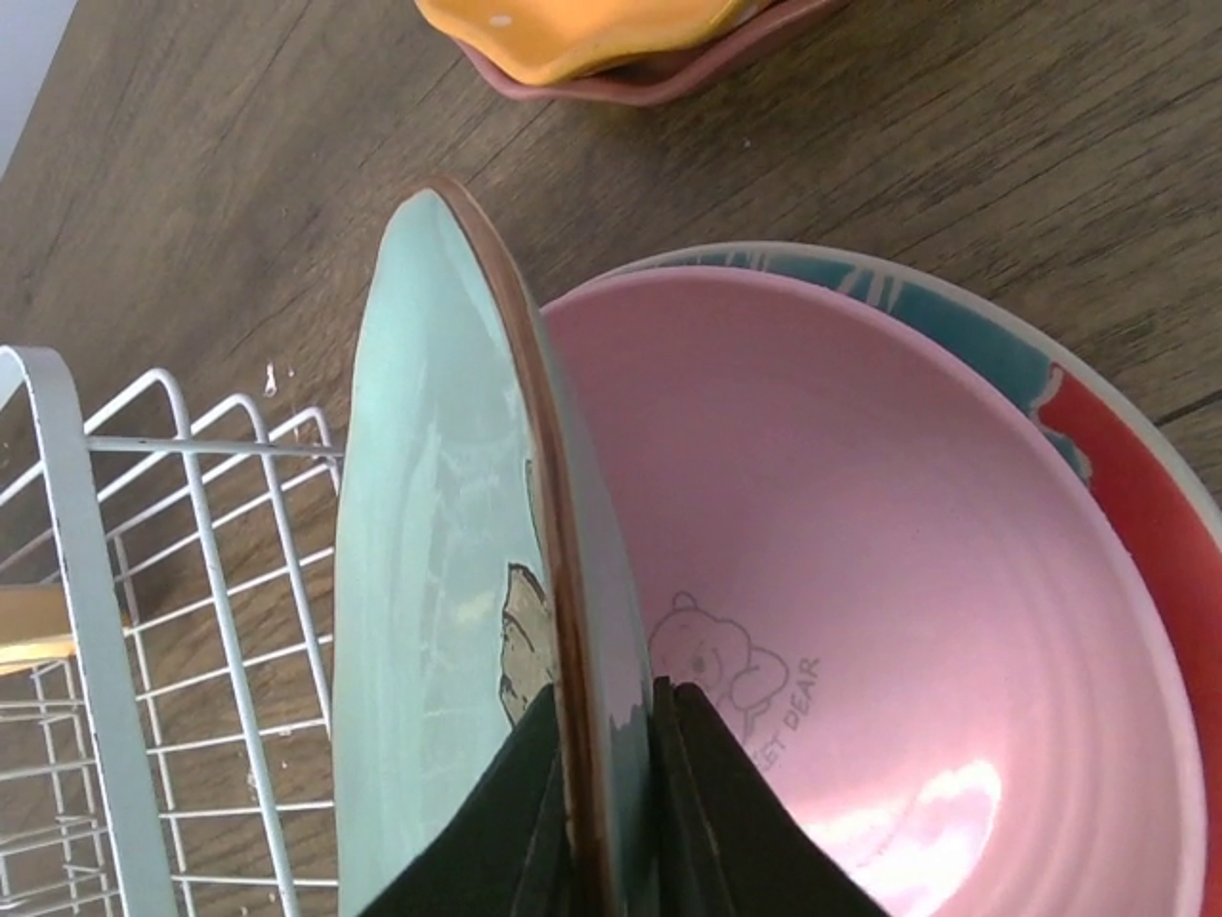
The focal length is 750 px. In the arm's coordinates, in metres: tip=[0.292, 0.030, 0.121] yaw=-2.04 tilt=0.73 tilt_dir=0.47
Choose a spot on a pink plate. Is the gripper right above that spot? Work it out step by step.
Pink plate: pixel (898, 593)
Where the gripper would land: (860, 597)
Gap right in the picture ≈ 0.008 m
Gap up in the picture ≈ 0.002 m
Picture right, in the arm's axes = (cos(yaw), sin(yaw)) = (cos(-2.04), sin(-2.04)) = (-0.452, -0.892)
Picture up, in the arm's axes = (-sin(yaw), cos(yaw)) = (0.892, -0.452)
Move = gap right × picture right + gap up × picture up = 0.008 × (-0.452, -0.892) + 0.002 × (0.892, -0.452) = (-0.002, -0.008) m
Goal = tip + move = (0.292, 0.030) + (-0.002, -0.008) = (0.290, 0.022) m
Distance to move = √((-0.002)² + (-0.008)²) = 0.008 m
Lined up (within 0.02 m)? 0.008 < 0.02, so yes
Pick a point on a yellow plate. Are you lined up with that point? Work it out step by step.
Yellow plate: pixel (545, 42)
Where the gripper would land: (860, 597)
Gap right in the picture ≈ -0.075 m
Gap up in the picture ≈ 0.139 m
Picture right, in the arm's axes = (cos(yaw), sin(yaw)) = (cos(-2.04), sin(-2.04)) = (-0.452, -0.892)
Picture up, in the arm's axes = (-sin(yaw), cos(yaw)) = (0.892, -0.452)
Move = gap right × picture right + gap up × picture up = -0.075 × (-0.452, -0.892) + 0.139 × (0.892, -0.452) = (0.158, 0.004) m
Goal = tip + move = (0.292, 0.030) + (0.158, 0.004) = (0.450, 0.034) m
Distance to move = √(0.158² + 0.004²) = 0.158 m
Lined up (within 0.02 m)? 0.158 ≥ 0.02, so no
